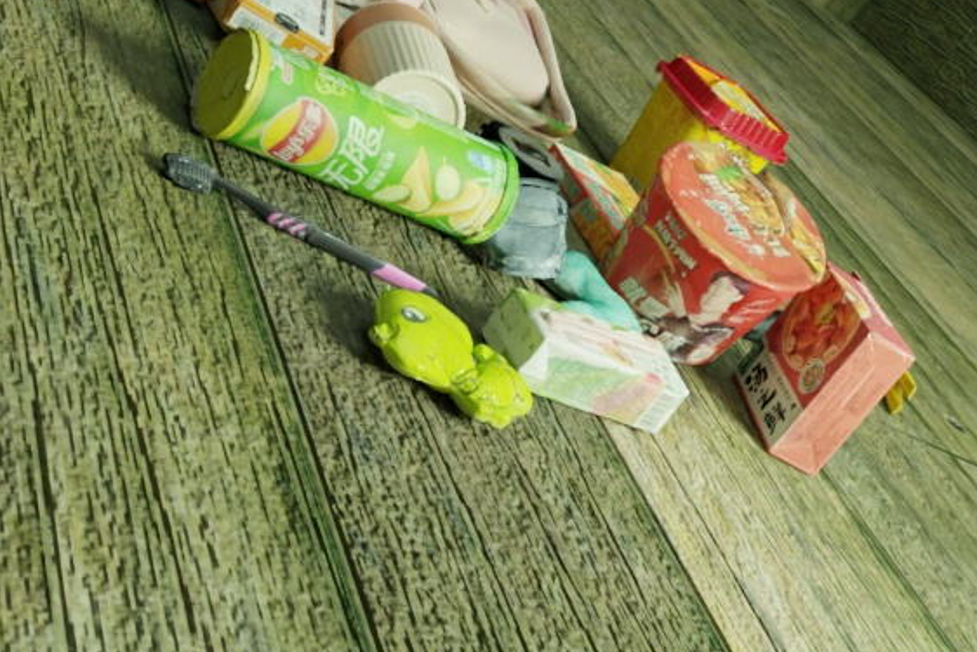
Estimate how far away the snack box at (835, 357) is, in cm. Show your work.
Edges: (879, 303), (760, 439)
Actual span parallel to the image plane ≈ 12.8 cm
Span in the image = sqrt((879 - 760)^2 + (439 - 303)^2) = 181 px
Focal length ≈ 1600 px
Distance = focal length * actual span / span in the image = 1600 * 12.8 / 181 = 113.1 cm
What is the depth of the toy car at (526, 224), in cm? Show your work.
Edges: (528, 177), (528, 279)
Actual span parallel to the image plane ≈ 7.0 cm
Span in the image = 279 - 177 = 102 px
Distance = focal length * actual span / span in the image = 1600 * 7.0 / 102 = 109.8 cm
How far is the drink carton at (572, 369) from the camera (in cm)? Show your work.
Edges: (485, 324), (683, 402)
Actual span parallel to the image plane ≈ 12.9 cm
Span in the image = sqrt((683 - 485)^2 + (402 - 324)^2) = 213 px
Distance = focal length * actual span / span in the image = 1600 * 12.9 / 213 = 96.9 cm
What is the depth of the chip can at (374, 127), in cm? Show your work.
Edges: (201, 71), (515, 201)
Actual span parallel to the image plane ≈ 21.5 cm
Span in the image = sqrt((515 - 201)^2 + (201 - 71)^2) = 340 px
Distance = focal length * actual span / span in the image = 1600 * 21.5 / 340 = 101.2 cm
